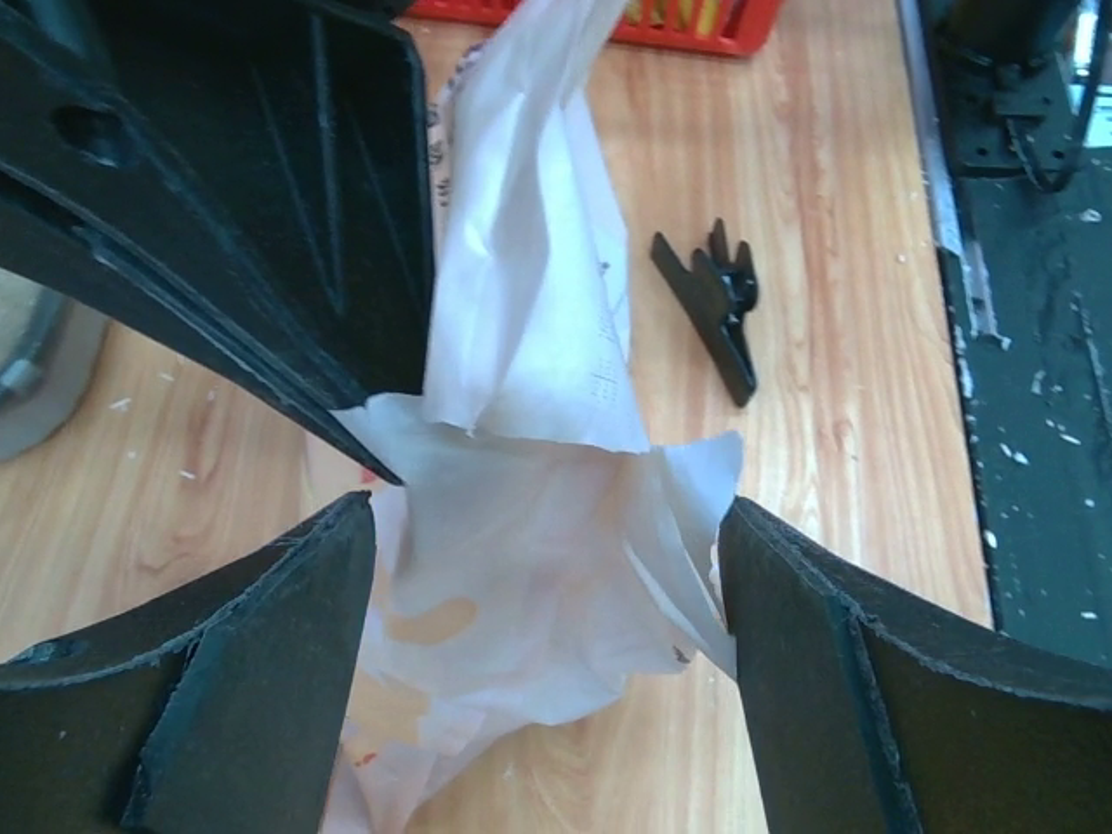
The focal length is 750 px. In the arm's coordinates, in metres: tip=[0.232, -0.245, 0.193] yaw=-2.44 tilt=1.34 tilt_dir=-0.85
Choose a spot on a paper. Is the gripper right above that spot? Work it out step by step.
Paper: at (546, 525)
Where the gripper would land: (548, 523)
Gap right in the picture ≈ -0.001 m
Gap up in the picture ≈ 0.001 m
Picture right, in the arm's axes = (cos(yaw), sin(yaw)) = (cos(-2.44), sin(-2.44)) = (-0.764, -0.645)
Picture up, in the arm's axes = (-sin(yaw), cos(yaw)) = (0.645, -0.764)
Move = gap right × picture right + gap up × picture up = -0.001 × (-0.764, -0.645) + 0.001 × (0.645, -0.764) = (0.001, 0.000) m
New position = tip + move = (0.232, -0.245) + (0.001, 0.000) = (0.233, -0.245) m
Length of the move = √(0.001² + 0.000²) = 0.001 m
Lined up (within 0.02 m)? 0.001 < 0.02, so yes
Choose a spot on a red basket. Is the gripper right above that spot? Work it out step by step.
Red basket: at (735, 35)
Where the gripper would land: (548, 523)
Gap right in the picture ≈ 0.094 m
Gap up in the picture ≈ 0.348 m
Picture right, in the arm's axes = (cos(yaw), sin(yaw)) = (cos(-2.44), sin(-2.44)) = (-0.764, -0.645)
Picture up, in the arm's axes = (-sin(yaw), cos(yaw)) = (0.645, -0.764)
Move = gap right × picture right + gap up × picture up = 0.094 × (-0.764, -0.645) + 0.348 × (0.645, -0.764) = (0.153, -0.327) m
New position = tip + move = (0.232, -0.245) + (0.153, -0.327) = (0.385, -0.572) m
Length of the move = √(0.153² + (-0.327)²) = 0.361 m
Lined up (within 0.02 m)? 0.361 ≥ 0.02, so no
